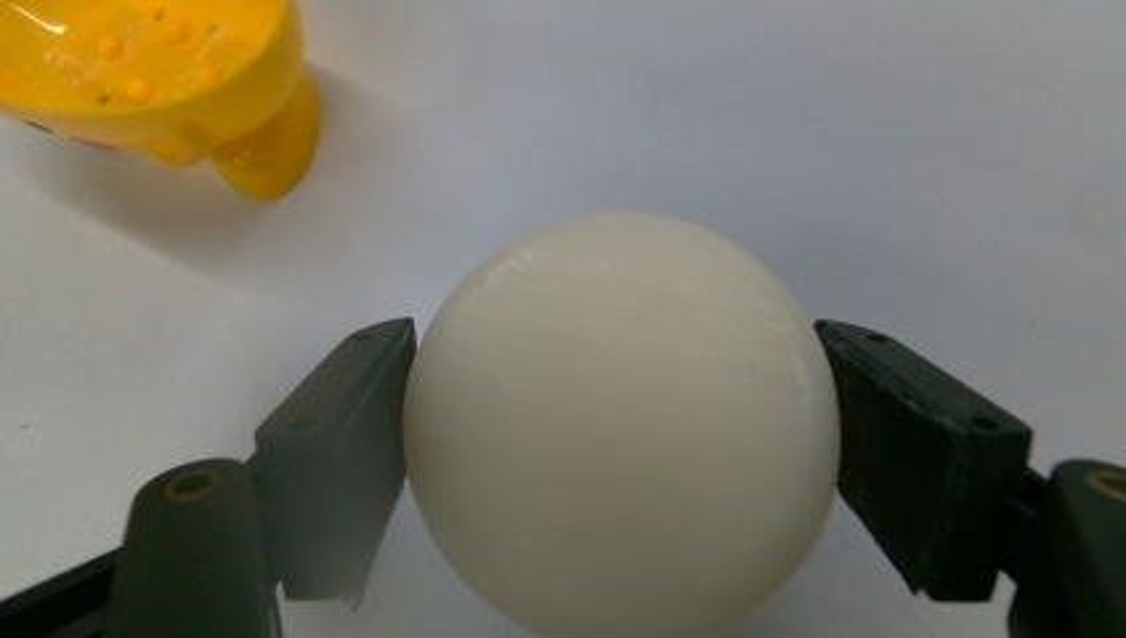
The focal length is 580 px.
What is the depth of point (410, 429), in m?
0.085
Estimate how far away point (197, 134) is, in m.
0.142
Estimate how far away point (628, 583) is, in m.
0.077
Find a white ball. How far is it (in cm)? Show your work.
Location: (622, 434)
Edge pixels: (404, 425), (837, 425)
Span in the image = 837 - 404 = 433 px
Physical span ~ 6.2 cm
Distance from the camera = focal length * physical span / span in the image = 580 * 6.2 / 433 = 8.3 cm
